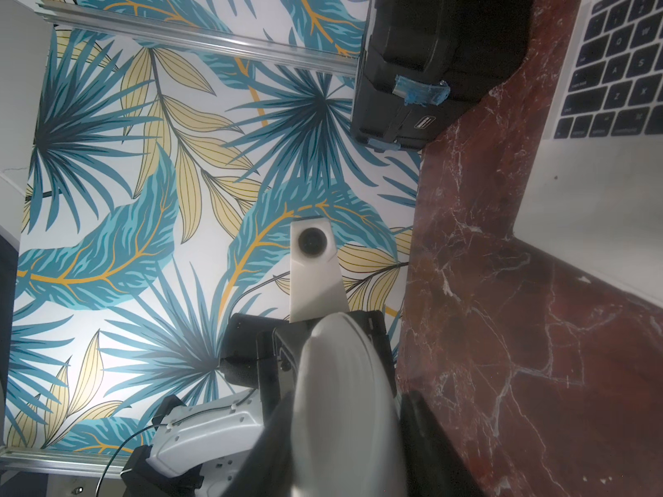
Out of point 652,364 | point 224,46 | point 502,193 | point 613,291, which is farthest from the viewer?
point 224,46

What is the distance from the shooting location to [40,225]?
71.8 cm

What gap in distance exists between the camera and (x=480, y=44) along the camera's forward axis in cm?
30.6

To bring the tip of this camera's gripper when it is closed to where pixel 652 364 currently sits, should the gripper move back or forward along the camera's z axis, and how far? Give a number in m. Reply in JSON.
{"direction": "forward", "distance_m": 0.066}

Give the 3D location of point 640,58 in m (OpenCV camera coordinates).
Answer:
(0.215, -0.123, 0.177)

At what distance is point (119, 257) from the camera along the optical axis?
730mm

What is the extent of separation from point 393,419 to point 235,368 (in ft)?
0.755

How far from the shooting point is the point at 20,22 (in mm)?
660

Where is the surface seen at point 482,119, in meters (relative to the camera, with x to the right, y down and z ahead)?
(0.225, -0.178, 0.397)

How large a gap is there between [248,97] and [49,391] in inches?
33.15

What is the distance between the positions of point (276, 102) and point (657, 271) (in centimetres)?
76.2

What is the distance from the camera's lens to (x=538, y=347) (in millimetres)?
253

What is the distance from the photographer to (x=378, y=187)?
0.744m

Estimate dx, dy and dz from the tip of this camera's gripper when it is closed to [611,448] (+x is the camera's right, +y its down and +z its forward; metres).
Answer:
(0.186, 0.079, 0.085)

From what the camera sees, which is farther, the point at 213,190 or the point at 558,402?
the point at 213,190

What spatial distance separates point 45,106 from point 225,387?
0.771 metres

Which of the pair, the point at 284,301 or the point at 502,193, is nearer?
the point at 502,193

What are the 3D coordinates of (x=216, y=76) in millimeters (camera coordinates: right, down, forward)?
(-290, -409, 726)

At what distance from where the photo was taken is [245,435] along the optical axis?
33.0 cm

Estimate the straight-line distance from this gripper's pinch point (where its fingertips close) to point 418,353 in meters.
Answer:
0.510

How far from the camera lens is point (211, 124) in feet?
2.392

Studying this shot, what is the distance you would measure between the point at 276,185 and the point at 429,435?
28.13 inches

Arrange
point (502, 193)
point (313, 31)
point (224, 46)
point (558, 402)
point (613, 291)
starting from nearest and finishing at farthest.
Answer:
point (613, 291)
point (558, 402)
point (502, 193)
point (313, 31)
point (224, 46)

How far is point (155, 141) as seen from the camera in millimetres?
725

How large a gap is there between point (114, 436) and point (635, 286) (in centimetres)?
104.0

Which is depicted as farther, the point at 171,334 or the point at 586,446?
the point at 171,334

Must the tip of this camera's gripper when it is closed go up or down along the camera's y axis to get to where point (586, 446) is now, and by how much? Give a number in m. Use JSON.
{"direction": "down", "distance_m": 0.089}
